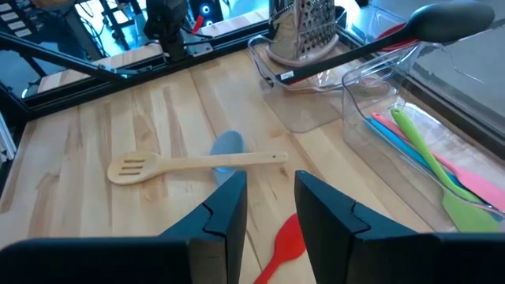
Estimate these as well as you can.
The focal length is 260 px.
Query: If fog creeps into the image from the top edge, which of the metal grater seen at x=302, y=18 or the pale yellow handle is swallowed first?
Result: The metal grater
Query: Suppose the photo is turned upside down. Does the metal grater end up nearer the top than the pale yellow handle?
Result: No
